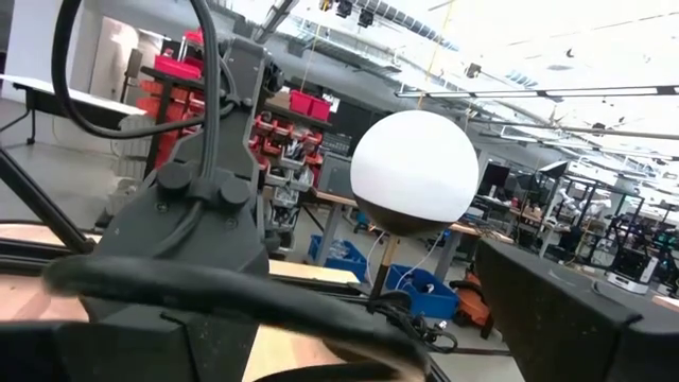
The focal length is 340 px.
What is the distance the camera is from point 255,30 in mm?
4486

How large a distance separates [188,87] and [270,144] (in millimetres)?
684

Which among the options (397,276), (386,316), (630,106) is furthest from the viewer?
(630,106)

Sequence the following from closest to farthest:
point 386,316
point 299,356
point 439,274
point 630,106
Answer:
1. point 299,356
2. point 386,316
3. point 439,274
4. point 630,106

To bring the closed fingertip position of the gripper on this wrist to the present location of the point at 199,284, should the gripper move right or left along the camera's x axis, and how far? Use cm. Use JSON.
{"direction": "left", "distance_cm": 4.0}

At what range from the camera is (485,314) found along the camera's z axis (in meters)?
2.624

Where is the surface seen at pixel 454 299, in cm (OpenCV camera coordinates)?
(90.4, 86.4, 271.7)

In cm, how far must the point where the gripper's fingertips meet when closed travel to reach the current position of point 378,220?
41.4

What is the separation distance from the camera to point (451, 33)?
431.0cm

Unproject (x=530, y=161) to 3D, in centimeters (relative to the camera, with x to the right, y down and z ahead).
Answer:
(286.6, -44.8, 513.4)

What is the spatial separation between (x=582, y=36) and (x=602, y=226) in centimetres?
270.6

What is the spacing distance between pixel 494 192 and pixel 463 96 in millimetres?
1541

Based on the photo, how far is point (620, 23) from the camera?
3432 millimetres

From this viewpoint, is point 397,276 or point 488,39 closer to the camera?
point 397,276

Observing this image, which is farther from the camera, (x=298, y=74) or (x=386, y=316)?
(x=298, y=74)

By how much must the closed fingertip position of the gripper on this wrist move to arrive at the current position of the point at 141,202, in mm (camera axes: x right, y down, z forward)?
(-94, -14, 33)

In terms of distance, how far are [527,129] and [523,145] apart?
0.246 metres

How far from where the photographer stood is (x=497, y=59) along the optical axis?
4.549m

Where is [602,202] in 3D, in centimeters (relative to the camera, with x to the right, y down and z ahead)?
(376.1, 15.5, 487.7)

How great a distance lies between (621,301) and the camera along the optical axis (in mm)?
65

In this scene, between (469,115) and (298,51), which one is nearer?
(298,51)

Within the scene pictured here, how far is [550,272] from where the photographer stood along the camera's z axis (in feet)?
0.260

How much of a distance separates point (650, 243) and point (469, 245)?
274.5 cm

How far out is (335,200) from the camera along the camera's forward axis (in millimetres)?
2346

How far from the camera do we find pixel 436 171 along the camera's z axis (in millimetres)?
477

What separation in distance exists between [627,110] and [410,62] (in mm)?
2823

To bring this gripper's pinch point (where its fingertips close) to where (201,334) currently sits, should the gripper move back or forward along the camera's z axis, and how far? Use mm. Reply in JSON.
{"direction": "back", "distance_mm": 48}
